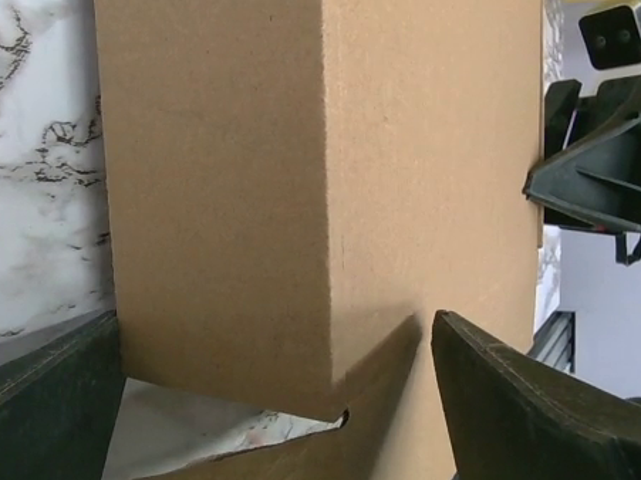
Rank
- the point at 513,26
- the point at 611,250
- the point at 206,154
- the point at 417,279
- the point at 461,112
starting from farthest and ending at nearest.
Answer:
the point at 611,250 → the point at 513,26 → the point at 461,112 → the point at 417,279 → the point at 206,154

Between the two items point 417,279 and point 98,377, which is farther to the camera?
point 417,279

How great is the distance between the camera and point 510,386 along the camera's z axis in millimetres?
95

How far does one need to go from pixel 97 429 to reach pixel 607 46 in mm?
404

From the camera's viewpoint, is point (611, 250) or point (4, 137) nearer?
point (4, 137)

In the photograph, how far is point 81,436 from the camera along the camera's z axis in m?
0.115

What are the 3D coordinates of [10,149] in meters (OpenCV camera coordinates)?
(-0.072, -0.021, 0.126)

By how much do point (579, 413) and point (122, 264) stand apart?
0.337 ft

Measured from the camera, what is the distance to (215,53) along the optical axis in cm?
11.7

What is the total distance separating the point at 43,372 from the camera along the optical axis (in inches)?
3.87

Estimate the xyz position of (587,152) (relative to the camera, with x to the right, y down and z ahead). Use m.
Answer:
(0.149, -0.049, 0.316)

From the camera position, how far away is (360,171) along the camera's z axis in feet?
0.411

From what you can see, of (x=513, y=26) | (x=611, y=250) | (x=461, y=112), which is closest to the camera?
(x=461, y=112)

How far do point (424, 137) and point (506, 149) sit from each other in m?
0.113

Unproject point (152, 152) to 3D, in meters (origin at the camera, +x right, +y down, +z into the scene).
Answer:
(-0.038, -0.020, 0.126)

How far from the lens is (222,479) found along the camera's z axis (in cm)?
12.7

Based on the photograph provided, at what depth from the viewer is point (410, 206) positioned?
0.502ft

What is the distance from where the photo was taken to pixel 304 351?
11.8 centimetres

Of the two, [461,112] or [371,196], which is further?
[461,112]

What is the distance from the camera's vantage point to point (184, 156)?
12.3 centimetres

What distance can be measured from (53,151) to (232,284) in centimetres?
5.8

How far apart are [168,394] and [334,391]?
0.241 feet

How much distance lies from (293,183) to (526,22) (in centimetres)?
22.4
